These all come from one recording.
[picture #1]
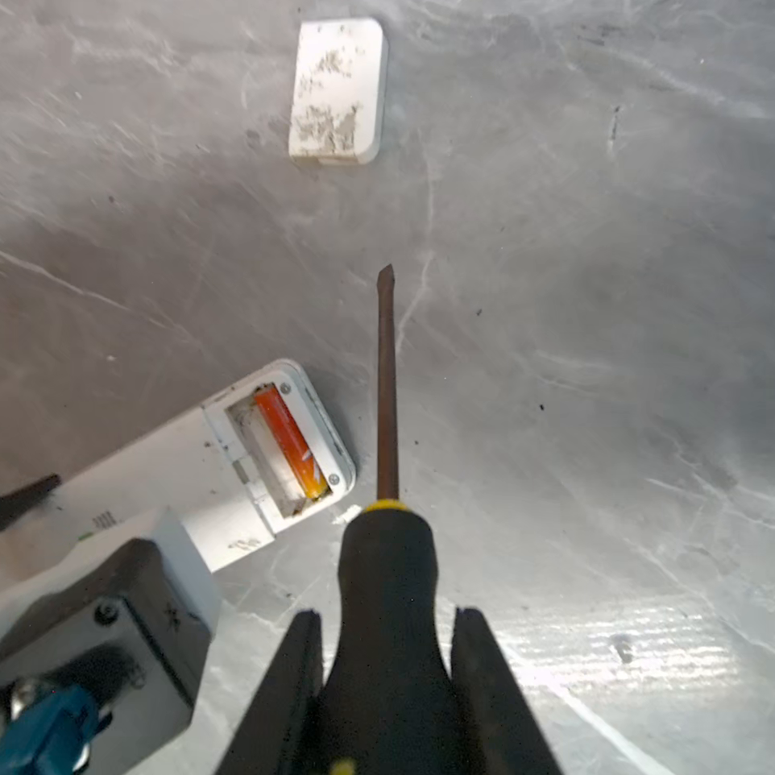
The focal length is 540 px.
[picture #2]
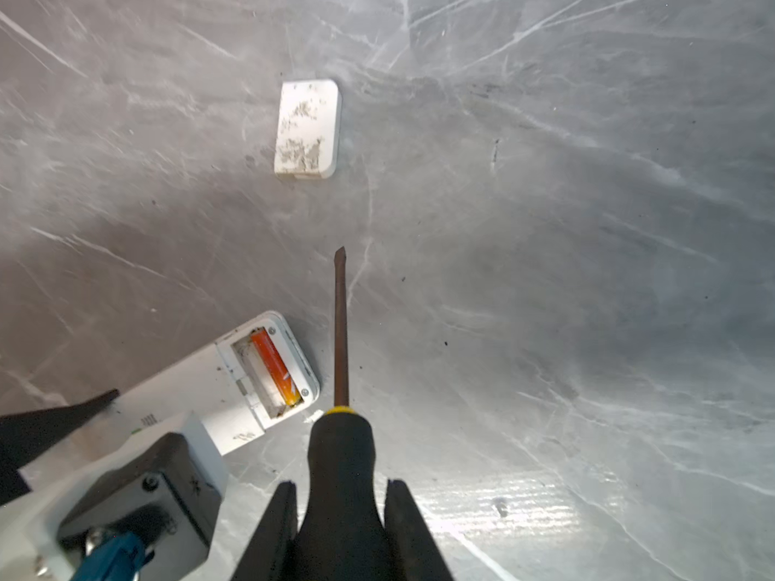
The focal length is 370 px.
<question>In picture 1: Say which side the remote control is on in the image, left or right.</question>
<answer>left</answer>
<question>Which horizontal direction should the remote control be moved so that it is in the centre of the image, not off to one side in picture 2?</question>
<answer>right</answer>
